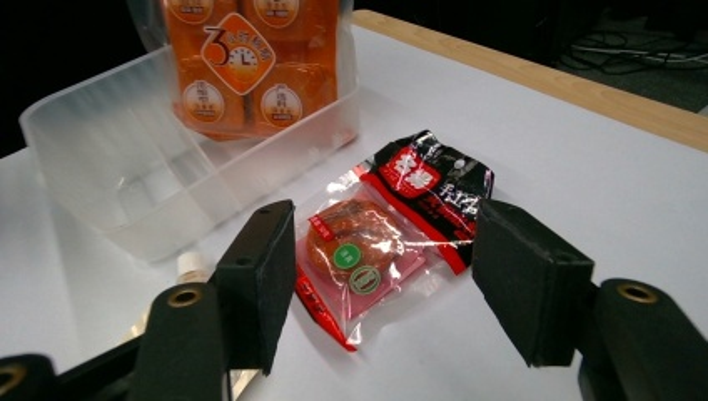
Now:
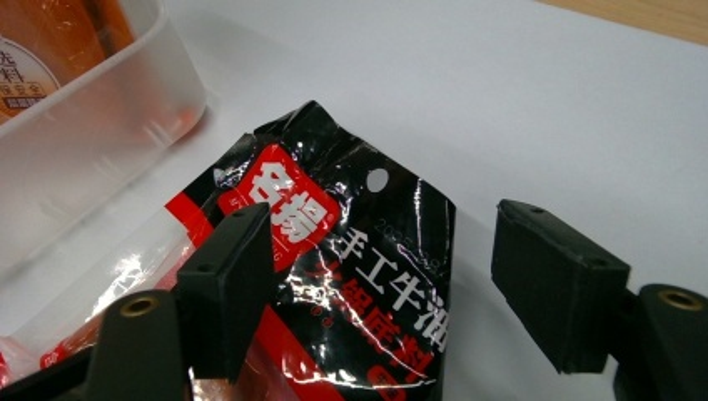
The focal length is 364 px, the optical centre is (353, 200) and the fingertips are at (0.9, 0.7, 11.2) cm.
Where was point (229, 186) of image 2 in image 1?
[383, 163]
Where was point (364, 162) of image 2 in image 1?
[453, 157]
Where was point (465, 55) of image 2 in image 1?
[503, 118]
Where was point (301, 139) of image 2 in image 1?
[420, 146]
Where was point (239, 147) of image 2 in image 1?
[388, 147]
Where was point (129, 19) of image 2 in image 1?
[337, 86]
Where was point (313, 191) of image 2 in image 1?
[426, 168]
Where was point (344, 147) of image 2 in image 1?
[443, 150]
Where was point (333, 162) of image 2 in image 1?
[437, 156]
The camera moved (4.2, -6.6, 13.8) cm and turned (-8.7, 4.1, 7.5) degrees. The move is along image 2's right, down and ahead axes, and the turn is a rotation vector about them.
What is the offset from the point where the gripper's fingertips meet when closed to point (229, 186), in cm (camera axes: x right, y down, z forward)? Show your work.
In image 1: (383, 163)
Lens distortion: small
With the camera's turn undone = (383, 163) rotated by (8.7, -4.1, -7.5) degrees = (348, 104)
Parallax in x = 348 − 229 = 119 px
Pixels from centre = 348 − 353 = -5 px
Depth = (focal length × move right − pixels from centre × move ahead) / parallax = (364 × 4.2 − (-5) × 13.8) / 119 = (1528.8 − (-69)) / 119 = 1597.8 / 119 = 13.4 cm
Right of the camera = (x − centre x) × depth / focal length = (229 − 353) × 13.4 / 364 = -4.6 cm
Down from the camera = (y − centre y) × depth / focal length = (186 − 200) × 13.4 / 364 = -0.5 cm
Offset = (right, down, depth) − fingertips = (-4.6, -0.5, 13.4) − (0.9, 0.7, 11.2) = (-5.5, -1.2, 2.2) cm
Between the fingers? no
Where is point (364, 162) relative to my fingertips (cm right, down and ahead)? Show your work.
In image 1: (453, 157)
Lens distortion: small
With the camera's turn undone = (453, 157) rotated by (8.7, -4.1, -7.5) degrees = (418, 89)
Parallax in y = 89 − 162 = -73 px
Pixels from centre = 89 − 200 = -111 px
Depth = (focal length × move down − pixels from centre × move ahead) / parallax = (364 × (-6.6) − (-111) × 13.8) / (-73) = (-2402.4 − (-1531.8)) / (-73) = -870.6 / (-73) = 11.9 cm
Right of the camera = (x − centre x) × depth / focal length = (364 − 353) × 11.9 / 364 = 0.4 cm
Down from the camera = (y − centre y) × depth / focal length = (162 − 200) × 11.9 / 364 = -1.2 cm
Offset = (right, down, depth) − fingertips = (0.4, -1.2, 11.9) − (0.9, 0.7, 11.2) = (-0.5, -1.9, 0.7) cm
Between the fingers? maybe
